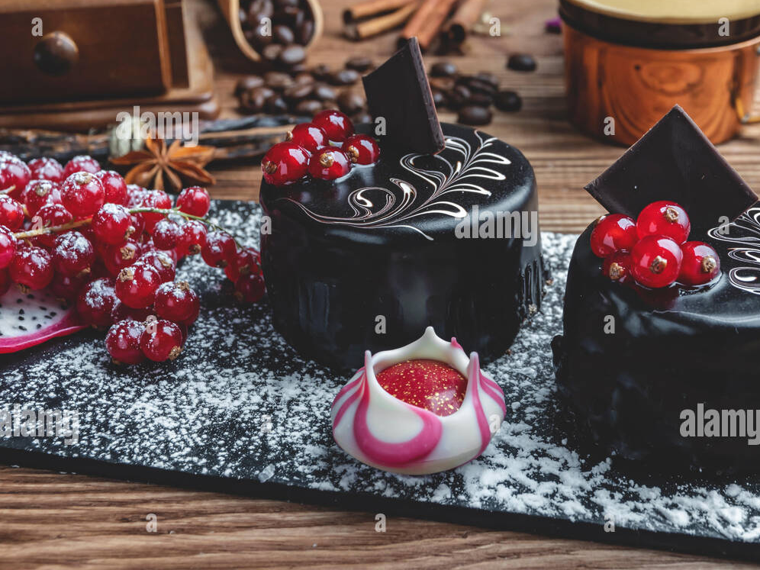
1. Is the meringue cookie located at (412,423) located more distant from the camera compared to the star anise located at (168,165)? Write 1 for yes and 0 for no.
0
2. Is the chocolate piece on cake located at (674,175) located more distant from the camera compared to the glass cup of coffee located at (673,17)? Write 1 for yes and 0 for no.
0
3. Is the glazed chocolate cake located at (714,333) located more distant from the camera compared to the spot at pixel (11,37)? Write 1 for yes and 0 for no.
0
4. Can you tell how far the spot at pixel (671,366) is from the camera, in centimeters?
35.4 centimeters
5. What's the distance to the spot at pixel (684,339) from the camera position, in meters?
0.351 meters
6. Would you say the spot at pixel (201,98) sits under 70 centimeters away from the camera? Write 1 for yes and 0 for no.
1
